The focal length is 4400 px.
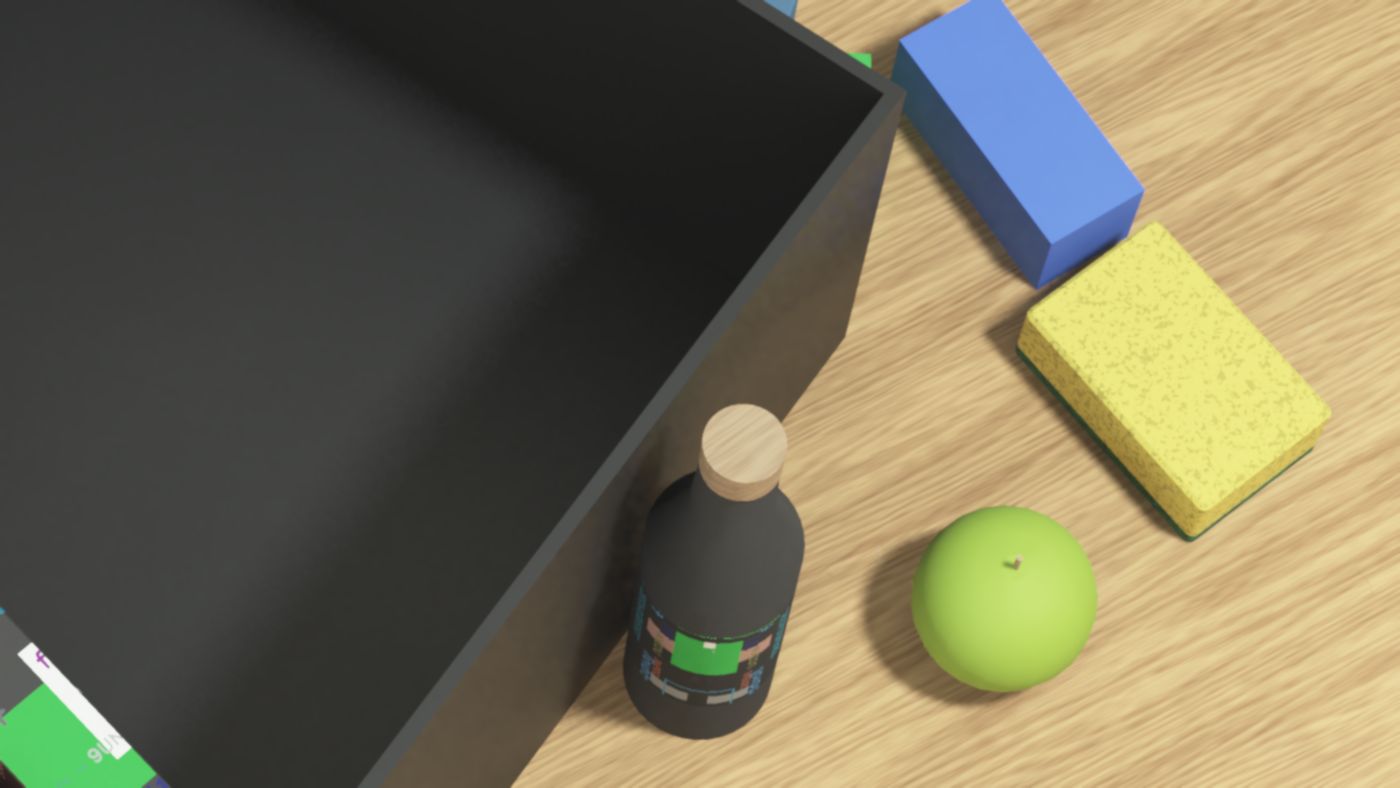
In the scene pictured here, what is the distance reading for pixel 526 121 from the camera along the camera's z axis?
1824mm

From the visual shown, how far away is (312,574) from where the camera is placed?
1757 mm

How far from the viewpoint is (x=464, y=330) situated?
1805mm

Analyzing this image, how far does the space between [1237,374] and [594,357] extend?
26.2 cm

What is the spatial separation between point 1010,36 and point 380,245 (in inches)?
10.85

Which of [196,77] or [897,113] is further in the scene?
[196,77]

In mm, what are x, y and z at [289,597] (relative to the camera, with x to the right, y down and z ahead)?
(-163, 81, 1753)

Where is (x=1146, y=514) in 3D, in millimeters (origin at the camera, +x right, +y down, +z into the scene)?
(182, 49, 1797)

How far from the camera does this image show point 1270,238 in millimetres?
1852

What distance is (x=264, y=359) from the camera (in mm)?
1793

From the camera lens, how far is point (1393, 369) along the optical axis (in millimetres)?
1831

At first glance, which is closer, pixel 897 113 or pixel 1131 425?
pixel 897 113

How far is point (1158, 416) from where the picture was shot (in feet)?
5.82

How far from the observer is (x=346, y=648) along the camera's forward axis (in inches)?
68.73

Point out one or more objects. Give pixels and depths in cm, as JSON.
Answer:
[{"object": "bottle", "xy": [715, 583], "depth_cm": 160.5}]

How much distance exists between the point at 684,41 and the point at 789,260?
0.391ft

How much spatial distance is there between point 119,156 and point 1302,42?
1.662 feet

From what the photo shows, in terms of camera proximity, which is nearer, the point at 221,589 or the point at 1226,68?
the point at 221,589
